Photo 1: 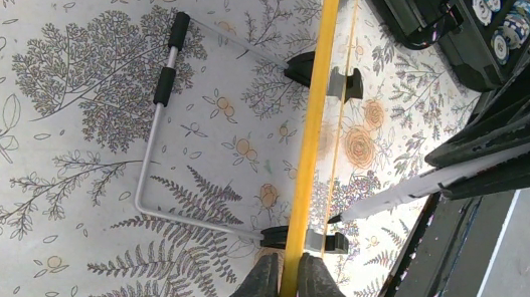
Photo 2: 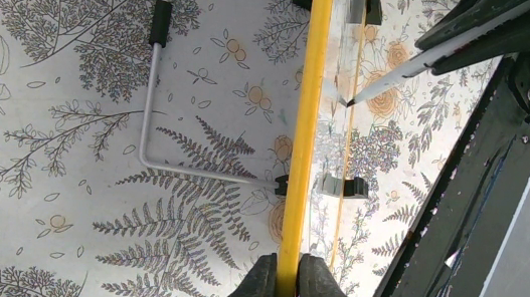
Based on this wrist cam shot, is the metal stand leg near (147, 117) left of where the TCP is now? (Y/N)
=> Y.
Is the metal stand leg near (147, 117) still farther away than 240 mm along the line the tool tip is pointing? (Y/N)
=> N.
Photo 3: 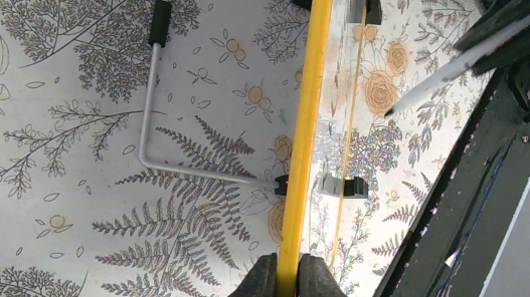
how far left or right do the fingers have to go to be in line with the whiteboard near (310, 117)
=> It comes to 5 mm right.
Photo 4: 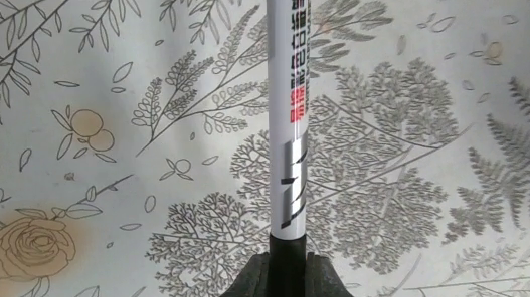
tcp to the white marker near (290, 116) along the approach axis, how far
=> 6 mm in the pointing direction.
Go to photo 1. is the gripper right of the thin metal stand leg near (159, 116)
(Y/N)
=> Y.
